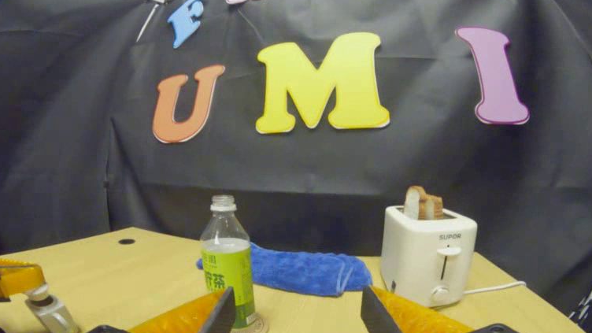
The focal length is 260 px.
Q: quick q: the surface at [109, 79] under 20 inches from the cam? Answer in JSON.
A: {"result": false}
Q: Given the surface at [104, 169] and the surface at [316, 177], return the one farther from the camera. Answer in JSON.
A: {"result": "surface at [104, 169]"}
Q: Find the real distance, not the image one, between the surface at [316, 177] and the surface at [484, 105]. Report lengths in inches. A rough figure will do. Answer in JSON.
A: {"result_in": 18}
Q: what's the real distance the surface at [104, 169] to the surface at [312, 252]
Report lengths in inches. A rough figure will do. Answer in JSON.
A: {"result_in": 40}
